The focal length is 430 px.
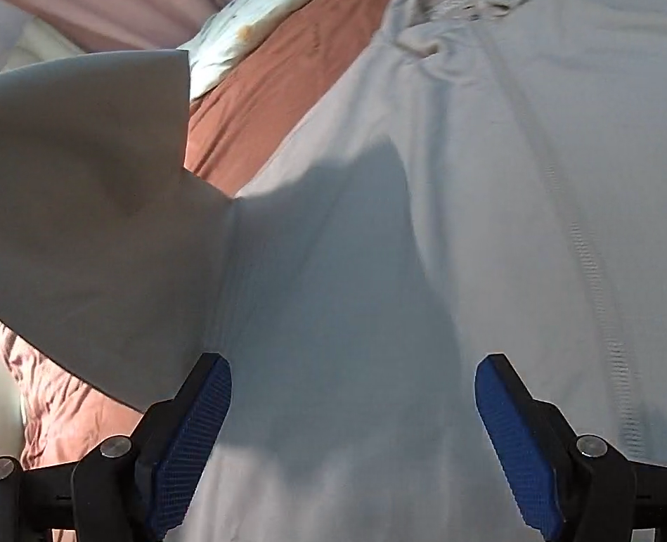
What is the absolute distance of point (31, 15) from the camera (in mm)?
1094

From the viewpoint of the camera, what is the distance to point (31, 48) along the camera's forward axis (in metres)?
1.106

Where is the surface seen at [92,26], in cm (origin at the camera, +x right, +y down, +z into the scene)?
(-86.0, -84.0, 120.6)

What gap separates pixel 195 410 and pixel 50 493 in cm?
3.7

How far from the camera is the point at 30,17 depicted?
1.095 m

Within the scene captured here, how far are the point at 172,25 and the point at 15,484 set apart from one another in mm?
1584

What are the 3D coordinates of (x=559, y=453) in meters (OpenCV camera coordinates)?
(0.042, 0.035, 0.070)

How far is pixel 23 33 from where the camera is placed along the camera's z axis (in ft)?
3.548

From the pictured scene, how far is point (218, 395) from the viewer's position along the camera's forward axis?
106mm

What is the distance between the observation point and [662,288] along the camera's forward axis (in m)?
0.163

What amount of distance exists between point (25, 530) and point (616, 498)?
102 millimetres

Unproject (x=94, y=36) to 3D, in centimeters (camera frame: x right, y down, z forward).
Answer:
(-86.3, -81.6, 124.3)

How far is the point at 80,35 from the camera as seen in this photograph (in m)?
1.222

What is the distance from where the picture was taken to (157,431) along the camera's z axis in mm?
79

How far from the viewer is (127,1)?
1.163 meters
